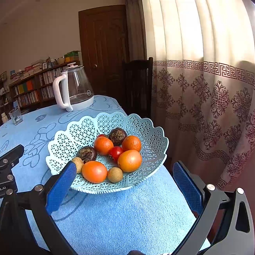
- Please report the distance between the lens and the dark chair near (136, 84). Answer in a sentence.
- From the lens, the dark chair near (136, 84) is about 1.270 m away.
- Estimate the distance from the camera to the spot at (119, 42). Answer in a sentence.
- In camera coordinates, the spot at (119, 42) has a depth of 1.667 m.
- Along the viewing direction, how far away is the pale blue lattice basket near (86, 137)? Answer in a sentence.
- As far as I can tell, the pale blue lattice basket near (86, 137) is 0.269 m from the camera.
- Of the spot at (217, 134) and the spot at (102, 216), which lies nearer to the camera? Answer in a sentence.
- Of the spot at (217, 134) and the spot at (102, 216), the camera is closer to the spot at (102, 216).
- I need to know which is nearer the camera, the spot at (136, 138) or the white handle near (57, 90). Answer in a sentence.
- The nearer to the camera, of the spot at (136, 138) and the white handle near (57, 90), is the spot at (136, 138).
